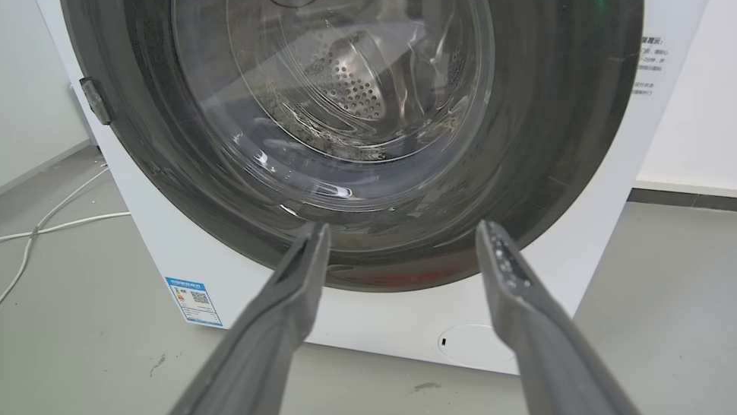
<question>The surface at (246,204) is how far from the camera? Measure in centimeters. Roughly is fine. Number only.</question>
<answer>44</answer>
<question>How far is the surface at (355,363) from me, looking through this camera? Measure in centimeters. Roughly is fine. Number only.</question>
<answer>65</answer>
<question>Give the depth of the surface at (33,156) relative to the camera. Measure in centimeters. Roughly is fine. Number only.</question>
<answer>114</answer>
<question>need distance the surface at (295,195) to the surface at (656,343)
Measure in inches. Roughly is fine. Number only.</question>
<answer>27</answer>
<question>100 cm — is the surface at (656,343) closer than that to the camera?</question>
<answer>Yes.</answer>
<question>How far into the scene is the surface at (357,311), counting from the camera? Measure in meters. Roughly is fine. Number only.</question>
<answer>0.56</answer>
